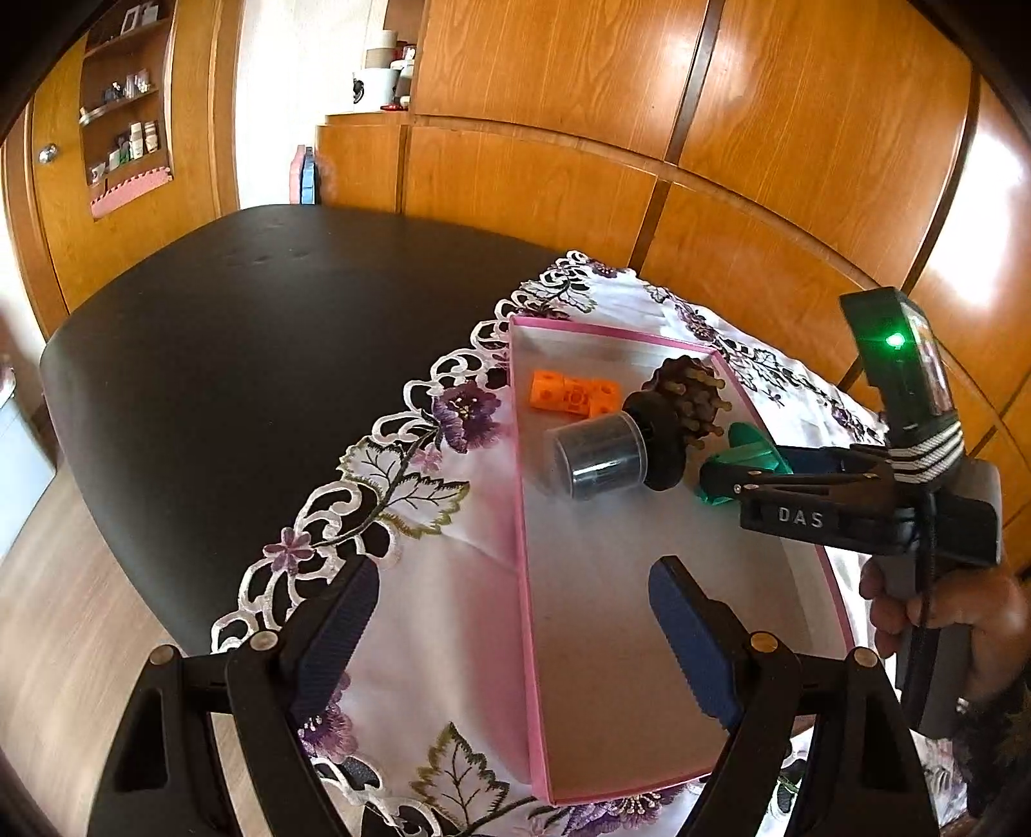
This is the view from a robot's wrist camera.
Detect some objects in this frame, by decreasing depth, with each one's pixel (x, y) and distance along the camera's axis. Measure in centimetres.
1. orange plastic block: [577, 391], 24.9 cm
2. orange plastic block: [605, 395], 24.9 cm
3. orange plastic block: [547, 393], 24.8 cm
4. brown spiky ball: [691, 386], 22.6 cm
5. black round object: [657, 420], 19.6 cm
6. clear plastic cup: [606, 452], 19.2 cm
7. pink shallow box: [612, 712], 14.4 cm
8. white floral tablecloth: [424, 727], 13.3 cm

